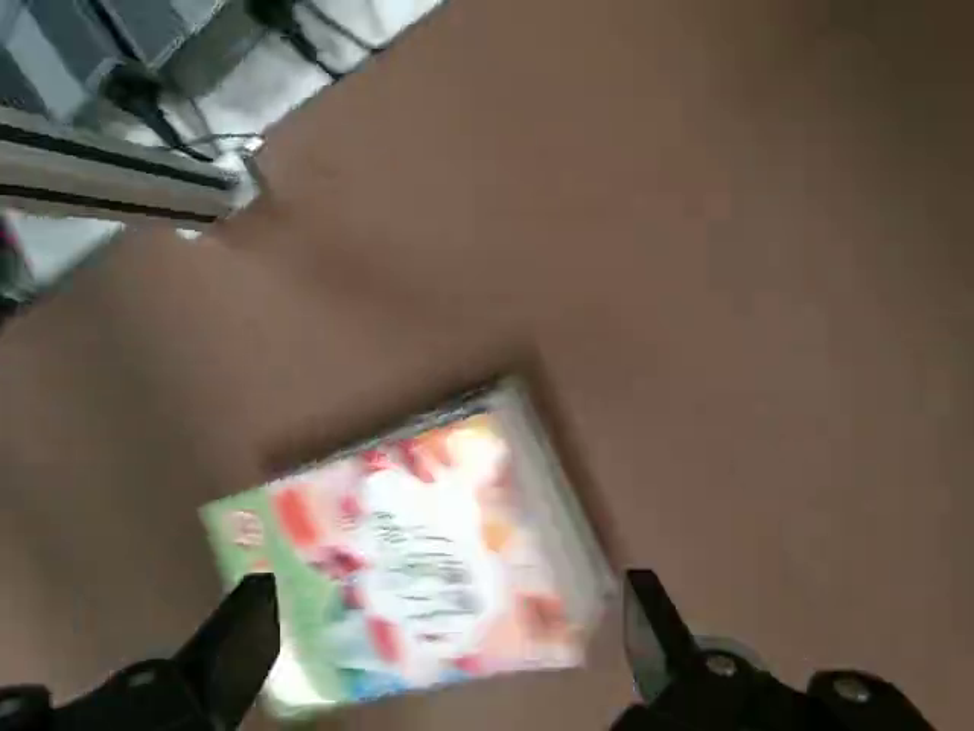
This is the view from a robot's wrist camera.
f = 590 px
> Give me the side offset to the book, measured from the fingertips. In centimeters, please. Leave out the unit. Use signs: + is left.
+3.0
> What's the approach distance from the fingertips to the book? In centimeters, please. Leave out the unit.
23.6
